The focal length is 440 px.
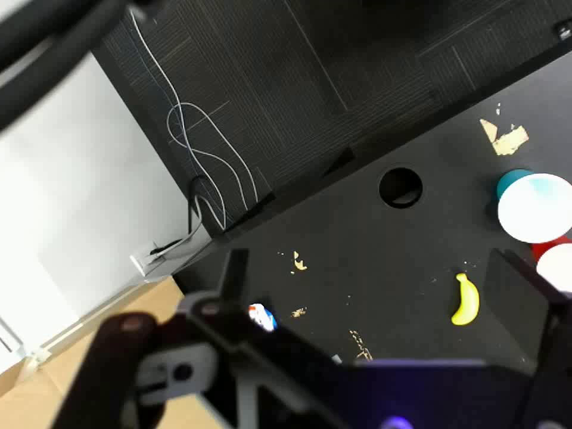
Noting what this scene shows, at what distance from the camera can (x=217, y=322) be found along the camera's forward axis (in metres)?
0.109

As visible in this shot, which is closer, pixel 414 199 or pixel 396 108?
pixel 414 199

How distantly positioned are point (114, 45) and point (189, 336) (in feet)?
5.745

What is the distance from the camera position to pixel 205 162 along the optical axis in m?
1.651

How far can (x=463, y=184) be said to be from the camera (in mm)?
720

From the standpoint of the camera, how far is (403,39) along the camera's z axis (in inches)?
53.56

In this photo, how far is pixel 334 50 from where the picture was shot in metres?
1.422

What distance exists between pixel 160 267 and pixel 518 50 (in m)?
1.222

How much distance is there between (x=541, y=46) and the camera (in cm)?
127.5

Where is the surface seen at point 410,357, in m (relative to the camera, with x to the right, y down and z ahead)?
(0.238, 0.274, 0.835)

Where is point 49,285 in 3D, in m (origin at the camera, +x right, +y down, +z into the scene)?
(-0.541, 0.162, 0.998)

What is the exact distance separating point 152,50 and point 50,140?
1.876ft

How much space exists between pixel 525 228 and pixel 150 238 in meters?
1.060

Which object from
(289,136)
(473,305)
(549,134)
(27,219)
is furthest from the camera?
(289,136)

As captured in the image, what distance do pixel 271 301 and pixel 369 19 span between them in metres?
0.966

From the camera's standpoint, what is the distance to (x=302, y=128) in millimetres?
1520

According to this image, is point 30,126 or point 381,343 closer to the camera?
point 381,343

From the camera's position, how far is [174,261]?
122.8 cm

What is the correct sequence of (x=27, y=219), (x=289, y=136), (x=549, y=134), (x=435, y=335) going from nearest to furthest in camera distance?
(x=549, y=134) → (x=435, y=335) → (x=27, y=219) → (x=289, y=136)

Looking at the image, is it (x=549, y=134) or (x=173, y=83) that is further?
(x=173, y=83)

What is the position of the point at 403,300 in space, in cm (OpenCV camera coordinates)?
(21.7, 15.8, 80.7)

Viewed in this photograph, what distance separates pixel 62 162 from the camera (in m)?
1.204

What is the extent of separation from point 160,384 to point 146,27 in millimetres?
1687
